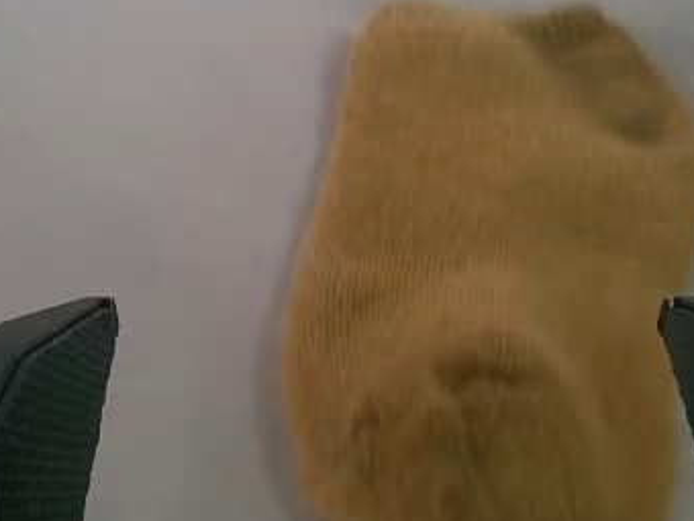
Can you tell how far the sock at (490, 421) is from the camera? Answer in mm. Roughly 120 mm.
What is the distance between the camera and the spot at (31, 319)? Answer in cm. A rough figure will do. It's roughly 9 cm from the lens.
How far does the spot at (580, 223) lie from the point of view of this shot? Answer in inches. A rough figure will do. Maybe 7 in.
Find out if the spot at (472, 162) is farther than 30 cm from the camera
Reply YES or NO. NO
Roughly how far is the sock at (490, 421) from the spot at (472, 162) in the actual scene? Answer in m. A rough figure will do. Looks like 0.07 m.
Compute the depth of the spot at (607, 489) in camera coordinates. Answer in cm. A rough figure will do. About 12 cm.
